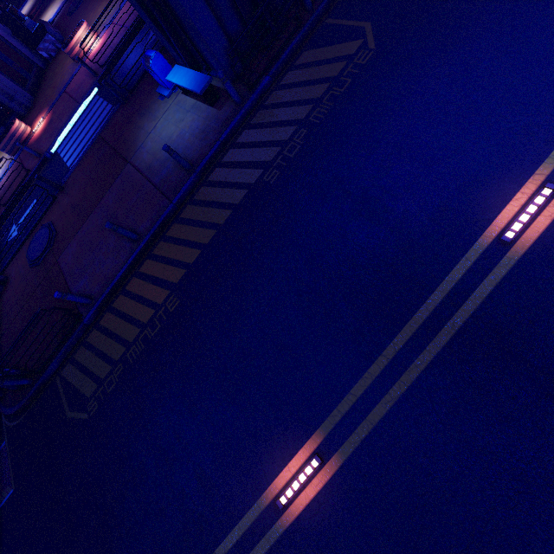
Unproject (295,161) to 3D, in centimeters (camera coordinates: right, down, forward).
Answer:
(50, -309, 742)

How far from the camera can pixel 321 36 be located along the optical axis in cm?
838

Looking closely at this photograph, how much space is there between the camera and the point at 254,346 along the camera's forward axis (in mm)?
6363

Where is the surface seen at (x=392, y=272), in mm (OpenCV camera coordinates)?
(2283, -94, 5473)

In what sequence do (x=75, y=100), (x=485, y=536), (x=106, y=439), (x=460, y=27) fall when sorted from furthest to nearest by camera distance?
1. (x=75, y=100)
2. (x=106, y=439)
3. (x=460, y=27)
4. (x=485, y=536)

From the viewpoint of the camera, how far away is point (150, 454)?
267 inches

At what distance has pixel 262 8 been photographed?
7.67m

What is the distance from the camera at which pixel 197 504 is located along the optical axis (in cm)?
589

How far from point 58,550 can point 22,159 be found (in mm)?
19884

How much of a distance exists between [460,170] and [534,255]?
6.82 feet

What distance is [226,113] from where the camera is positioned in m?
9.07

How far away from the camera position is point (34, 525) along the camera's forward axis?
7.87m

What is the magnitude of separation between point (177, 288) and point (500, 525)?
7960mm

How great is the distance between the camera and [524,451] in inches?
156

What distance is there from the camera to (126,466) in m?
7.01

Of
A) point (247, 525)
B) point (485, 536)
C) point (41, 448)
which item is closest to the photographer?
point (485, 536)

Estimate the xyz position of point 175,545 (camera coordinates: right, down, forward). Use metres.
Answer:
(-2.15, 5.68, 5.85)

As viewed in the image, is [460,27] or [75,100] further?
[75,100]

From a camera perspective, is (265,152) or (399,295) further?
(265,152)

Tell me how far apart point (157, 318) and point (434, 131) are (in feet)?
27.4

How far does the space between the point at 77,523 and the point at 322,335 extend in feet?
26.7

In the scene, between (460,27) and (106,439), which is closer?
(460,27)

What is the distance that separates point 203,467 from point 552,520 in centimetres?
585
